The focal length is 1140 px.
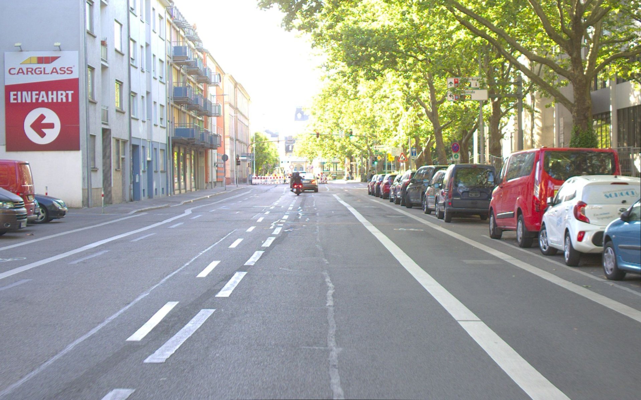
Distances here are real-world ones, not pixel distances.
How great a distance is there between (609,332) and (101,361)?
4.68 m

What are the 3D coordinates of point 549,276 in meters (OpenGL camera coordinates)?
(3.18, -1.11, -15.76)

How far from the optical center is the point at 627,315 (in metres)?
12.0

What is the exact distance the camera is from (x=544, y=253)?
19.8m

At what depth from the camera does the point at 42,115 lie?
1825 inches

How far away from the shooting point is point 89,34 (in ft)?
152

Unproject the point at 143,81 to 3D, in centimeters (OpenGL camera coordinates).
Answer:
(-920, 597, -5999)

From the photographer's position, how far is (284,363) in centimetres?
896

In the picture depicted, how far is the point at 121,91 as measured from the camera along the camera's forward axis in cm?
5327

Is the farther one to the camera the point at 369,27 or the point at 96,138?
the point at 369,27

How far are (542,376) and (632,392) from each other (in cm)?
71

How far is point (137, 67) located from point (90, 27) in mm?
11708

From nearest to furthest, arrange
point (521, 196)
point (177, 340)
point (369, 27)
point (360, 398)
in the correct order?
point (360, 398), point (177, 340), point (521, 196), point (369, 27)

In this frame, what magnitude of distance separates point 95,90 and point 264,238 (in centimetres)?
2601

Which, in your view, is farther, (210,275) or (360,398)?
(210,275)

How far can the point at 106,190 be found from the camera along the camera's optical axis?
49.2 metres

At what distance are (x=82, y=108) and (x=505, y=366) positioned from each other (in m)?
39.5

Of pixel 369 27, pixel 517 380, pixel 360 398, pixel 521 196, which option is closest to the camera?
pixel 360 398

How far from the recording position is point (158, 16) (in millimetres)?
65870

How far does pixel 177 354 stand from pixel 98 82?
38.8 meters

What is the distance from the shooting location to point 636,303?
1283 cm

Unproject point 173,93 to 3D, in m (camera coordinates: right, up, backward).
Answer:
(-9.10, 6.38, -71.66)

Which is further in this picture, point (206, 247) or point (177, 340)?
point (206, 247)
